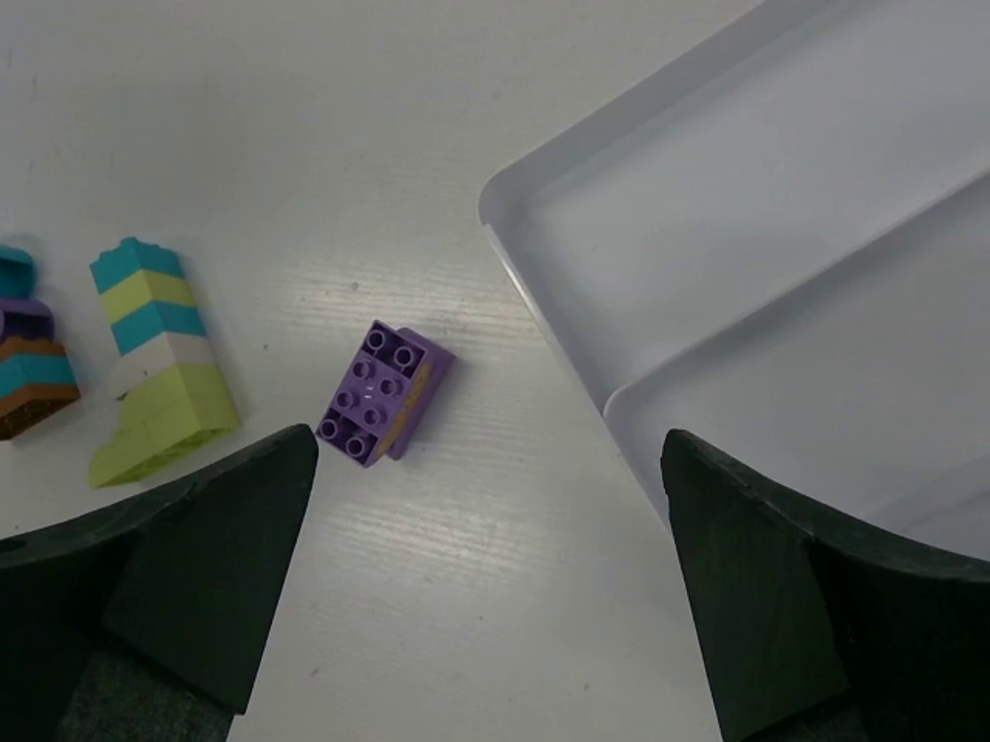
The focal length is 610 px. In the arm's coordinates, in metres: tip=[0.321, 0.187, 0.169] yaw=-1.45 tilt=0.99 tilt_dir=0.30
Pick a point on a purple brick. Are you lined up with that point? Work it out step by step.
Purple brick: at (372, 396)
Where the gripper would land, going straight down: (581, 432)
Error right in the image ≈ -0.092 m
Error up in the image ≈ 0.016 m
Image right, in the arm's axes = (cos(yaw), sin(yaw)) = (cos(-1.45), sin(-1.45)) = (0.121, -0.993)
Image up, in the arm's axes = (-sin(yaw), cos(yaw)) = (0.993, 0.121)
Move = error right × image right + error up × image up = -0.092 × (0.121, -0.993) + 0.016 × (0.993, 0.121) = (0.005, 0.093) m
Target = tip + move = (0.321, 0.187) + (0.005, 0.093) = (0.326, 0.280) m
Length of the move = √(0.005² + 0.093²) = 0.093 m
Lined up (within 0.02 m)? 0.093 ≥ 0.02, so no
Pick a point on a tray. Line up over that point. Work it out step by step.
Tray: at (743, 232)
Where the gripper would land, going straight down: (581, 432)
Error right in the image ≈ 0.077 m
Error up in the image ≈ 0.092 m
Image right, in the arm's axes = (cos(yaw), sin(yaw)) = (cos(-1.45), sin(-1.45)) = (0.121, -0.993)
Image up, in the arm's axes = (-sin(yaw), cos(yaw)) = (0.993, 0.121)
Move = error right × image right + error up × image up = 0.077 × (0.121, -0.993) + 0.092 × (0.993, 0.121) = (0.101, -0.065) m
Target = tip + move = (0.321, 0.187) + (0.101, -0.065) = (0.422, 0.122) m
Length of the move = √(0.101² + (-0.065)²) = 0.120 m
Lined up already (within 0.02 m)? 0.120 ≥ 0.02, so no
